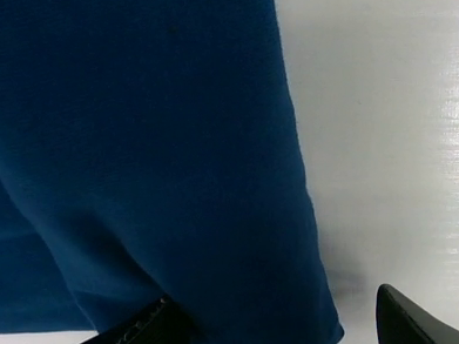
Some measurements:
is it lined up with the navy cloth near column 101, row 153 within 2 in or not
Reply YES or NO.
Answer: NO.
the depth at the navy cloth near column 101, row 153? Tell me briefly.
Answer: The distance between the lens and the navy cloth near column 101, row 153 is 4.3 in.
